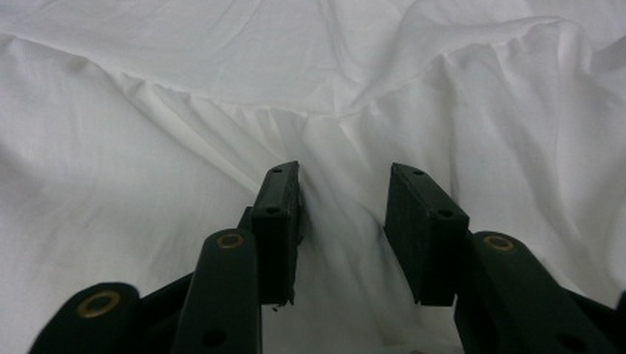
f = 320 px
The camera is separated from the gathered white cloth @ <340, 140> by 13 cm.
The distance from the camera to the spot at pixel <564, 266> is 10 cm.
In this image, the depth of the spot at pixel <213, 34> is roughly 17 cm.
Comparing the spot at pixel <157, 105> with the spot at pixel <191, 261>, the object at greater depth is the spot at pixel <157, 105>.
